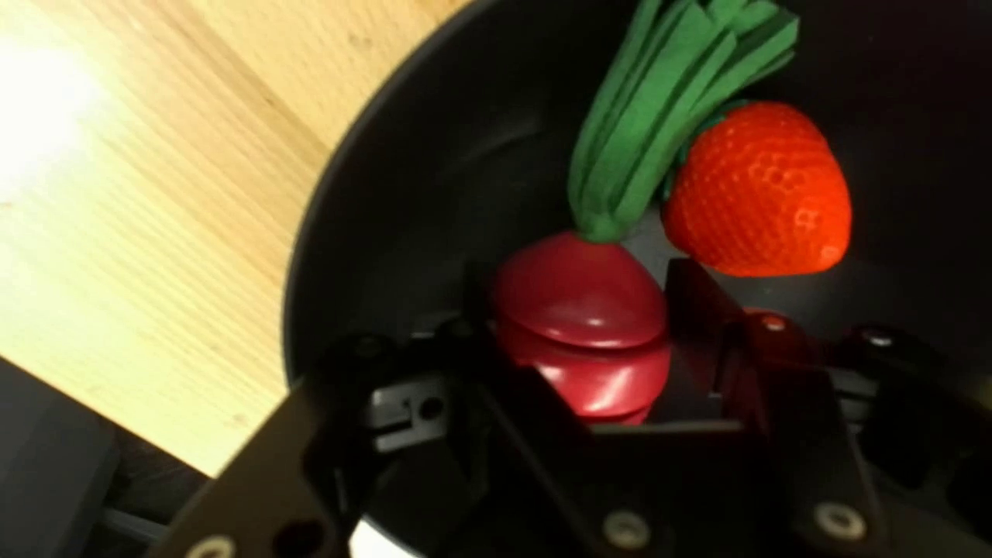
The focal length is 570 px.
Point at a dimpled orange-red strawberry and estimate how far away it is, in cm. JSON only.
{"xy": [756, 214], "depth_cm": 13.8}
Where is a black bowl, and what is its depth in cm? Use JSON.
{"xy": [439, 194], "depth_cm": 15.0}
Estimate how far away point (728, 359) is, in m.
0.122
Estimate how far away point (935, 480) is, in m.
0.104
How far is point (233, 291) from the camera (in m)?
0.178
